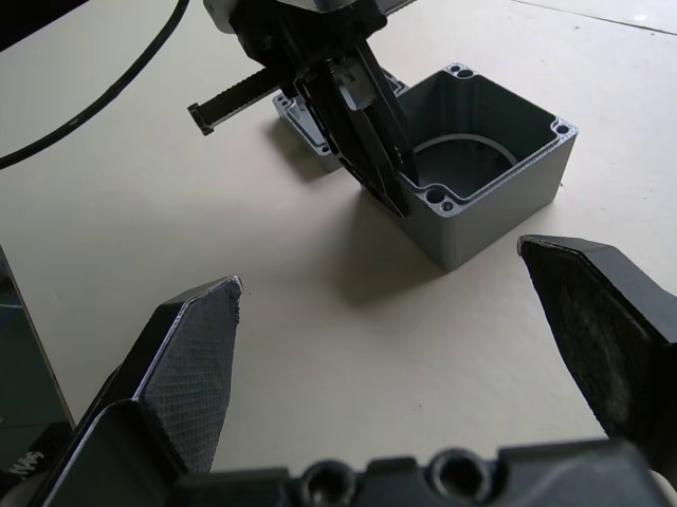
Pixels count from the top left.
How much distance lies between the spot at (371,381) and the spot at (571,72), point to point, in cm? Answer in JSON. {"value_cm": 24.2}
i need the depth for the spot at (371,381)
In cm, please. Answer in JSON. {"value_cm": 17.6}
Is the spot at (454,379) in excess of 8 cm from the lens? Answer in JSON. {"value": true}
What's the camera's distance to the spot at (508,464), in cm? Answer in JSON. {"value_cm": 4.9}
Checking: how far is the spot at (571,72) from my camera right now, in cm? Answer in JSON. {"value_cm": 26.7}
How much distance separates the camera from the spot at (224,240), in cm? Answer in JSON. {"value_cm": 23.7}
